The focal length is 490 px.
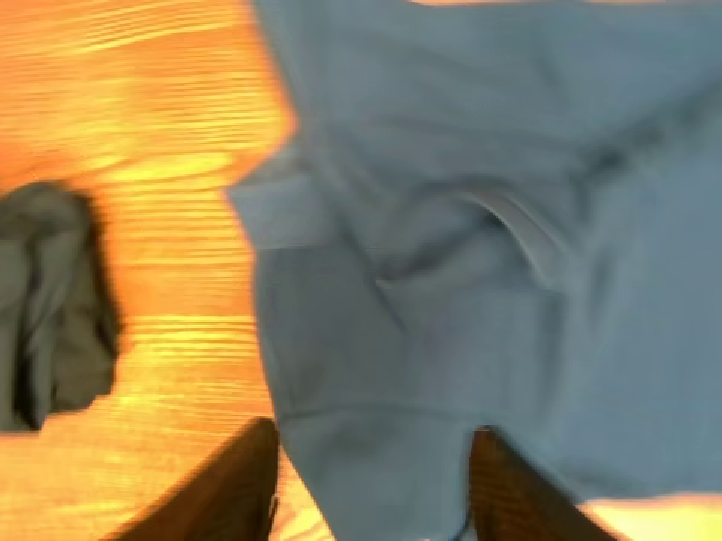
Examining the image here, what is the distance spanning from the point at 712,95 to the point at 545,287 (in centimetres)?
16.5

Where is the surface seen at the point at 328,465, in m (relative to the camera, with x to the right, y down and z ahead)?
(-0.025, 0.154, 0.385)

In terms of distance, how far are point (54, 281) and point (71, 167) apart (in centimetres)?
9.7

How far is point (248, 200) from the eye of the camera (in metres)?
0.366

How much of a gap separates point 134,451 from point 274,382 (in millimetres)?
139

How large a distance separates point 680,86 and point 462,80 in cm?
14.2

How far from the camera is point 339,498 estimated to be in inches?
15.26

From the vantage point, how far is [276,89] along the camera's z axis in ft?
1.156

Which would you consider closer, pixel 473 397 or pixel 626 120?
pixel 626 120

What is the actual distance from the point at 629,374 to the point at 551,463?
8.7 cm

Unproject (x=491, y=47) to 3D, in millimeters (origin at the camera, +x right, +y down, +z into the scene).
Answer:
(88, -151, 327)

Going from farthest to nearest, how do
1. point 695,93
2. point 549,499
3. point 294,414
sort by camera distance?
1. point 294,414
2. point 695,93
3. point 549,499

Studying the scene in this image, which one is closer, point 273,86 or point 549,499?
point 549,499

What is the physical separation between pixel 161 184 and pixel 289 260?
11.4 cm

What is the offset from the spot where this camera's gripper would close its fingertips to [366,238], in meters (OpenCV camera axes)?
(0.002, -0.057, 0.261)

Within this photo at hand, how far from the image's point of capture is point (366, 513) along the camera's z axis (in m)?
0.386

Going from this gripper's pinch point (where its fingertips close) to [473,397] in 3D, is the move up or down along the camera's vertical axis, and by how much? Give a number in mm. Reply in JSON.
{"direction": "down", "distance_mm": 61}

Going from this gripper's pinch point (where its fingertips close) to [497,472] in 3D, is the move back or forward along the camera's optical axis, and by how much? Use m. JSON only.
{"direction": "back", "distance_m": 0.023}

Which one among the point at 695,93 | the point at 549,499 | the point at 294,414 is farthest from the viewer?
the point at 294,414

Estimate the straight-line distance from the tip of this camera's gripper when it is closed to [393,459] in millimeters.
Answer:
303

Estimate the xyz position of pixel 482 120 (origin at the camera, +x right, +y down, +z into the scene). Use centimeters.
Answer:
(8.4, -10.3, 33.4)

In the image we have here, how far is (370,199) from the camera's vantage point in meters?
0.352

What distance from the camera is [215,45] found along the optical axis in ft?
1.164

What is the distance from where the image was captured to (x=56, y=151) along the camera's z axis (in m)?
0.384

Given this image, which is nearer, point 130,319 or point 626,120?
point 626,120

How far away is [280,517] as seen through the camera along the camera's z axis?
39.9 centimetres

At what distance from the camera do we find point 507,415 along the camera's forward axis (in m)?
0.358
